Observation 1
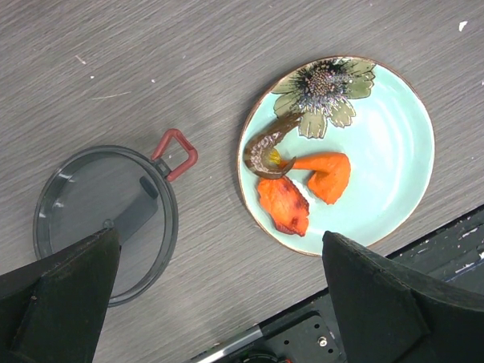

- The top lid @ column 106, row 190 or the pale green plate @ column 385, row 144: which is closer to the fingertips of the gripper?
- The top lid.
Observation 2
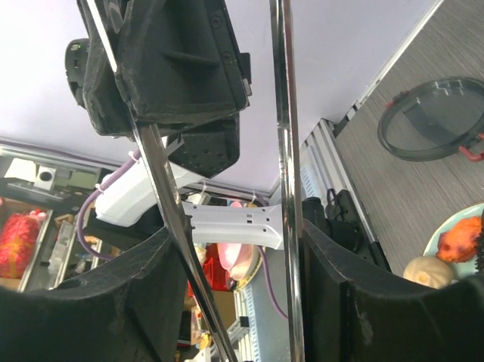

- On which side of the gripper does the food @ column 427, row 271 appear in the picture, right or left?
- Right.
